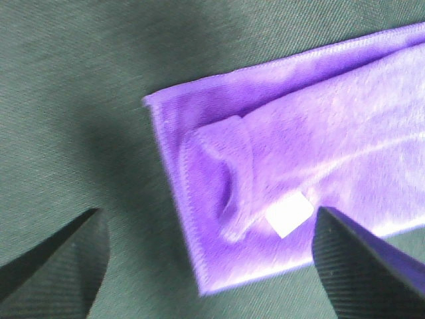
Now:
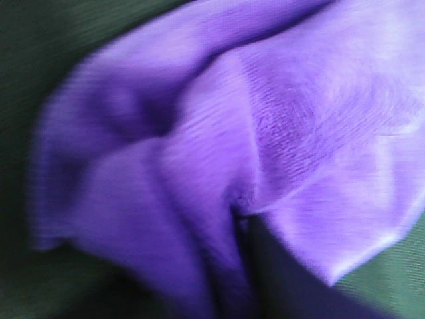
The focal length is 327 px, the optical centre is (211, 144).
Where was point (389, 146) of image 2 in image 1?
[423, 149]
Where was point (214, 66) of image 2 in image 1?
[299, 92]
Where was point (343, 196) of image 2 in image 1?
[383, 176]
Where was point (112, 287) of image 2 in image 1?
on the gripper
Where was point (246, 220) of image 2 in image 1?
on the gripper
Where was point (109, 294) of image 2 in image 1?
on the gripper
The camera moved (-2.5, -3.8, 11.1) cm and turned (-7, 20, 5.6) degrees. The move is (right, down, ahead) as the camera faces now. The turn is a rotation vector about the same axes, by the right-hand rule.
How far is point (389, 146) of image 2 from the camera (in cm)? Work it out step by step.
Match in image 1: (423, 149)
Lens distortion: small
With the camera's turn undone = (423, 149) rotated by (7, -20, -5.6) degrees = (285, 98)
Shift in x = 285 − 389 = -104 px
Pixels from centre = 285 − 211 = 74 px
Depth = (focal length × move right − pixels from centre × move ahead) / shift = (327 × (-2.5) − 74 × 11.1) / (-104) = (-817.5 − 821.4) / (-104) = -1638.9 / (-104) = 15.8 cm
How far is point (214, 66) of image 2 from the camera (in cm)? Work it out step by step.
Match in image 1: (299, 92)
Lens distortion: small
With the camera's turn undone = (299, 92) rotated by (7, -20, -5.6) degrees = (176, 49)
Shift in x = 176 − 214 = -38 px
Pixels from centre = 176 − 211 = -35 px
Depth = (focal length × move right − pixels from centre × move ahead) / shift = (327 × (-2.5) − (-35) × 11.1) / (-38) = (-817.5 − (-388.5)) / (-38) = -429 / (-38) = 11.3 cm
